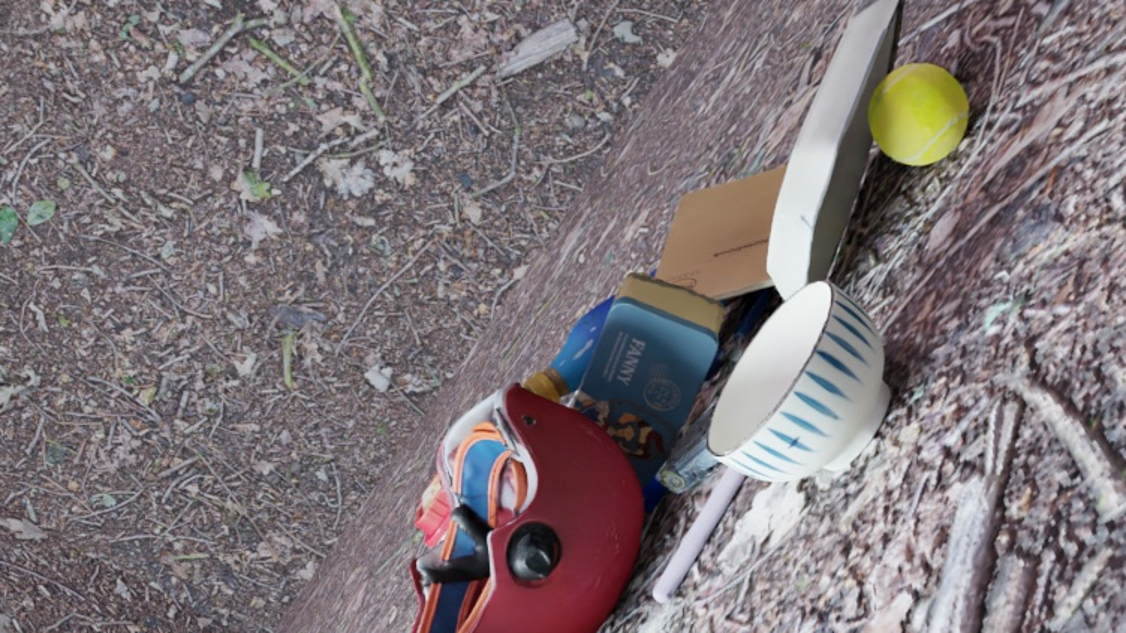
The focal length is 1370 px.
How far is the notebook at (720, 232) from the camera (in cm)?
111.9
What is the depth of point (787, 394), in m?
0.73
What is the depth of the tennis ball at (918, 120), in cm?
90.3
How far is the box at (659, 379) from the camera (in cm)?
104.9
